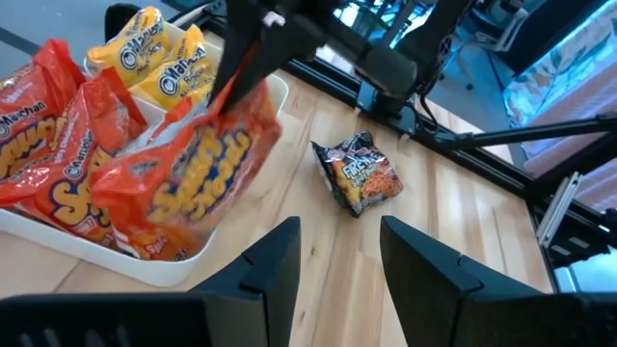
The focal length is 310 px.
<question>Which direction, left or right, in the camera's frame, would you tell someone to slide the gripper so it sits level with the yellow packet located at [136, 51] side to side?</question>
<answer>left</answer>
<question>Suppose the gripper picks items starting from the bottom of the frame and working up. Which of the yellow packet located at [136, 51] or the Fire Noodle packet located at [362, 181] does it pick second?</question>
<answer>the yellow packet</answer>
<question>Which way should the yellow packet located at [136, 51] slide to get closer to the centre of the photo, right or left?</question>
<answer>right</answer>
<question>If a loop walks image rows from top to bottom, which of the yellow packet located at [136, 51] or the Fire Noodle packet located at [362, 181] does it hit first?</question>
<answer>the yellow packet</answer>
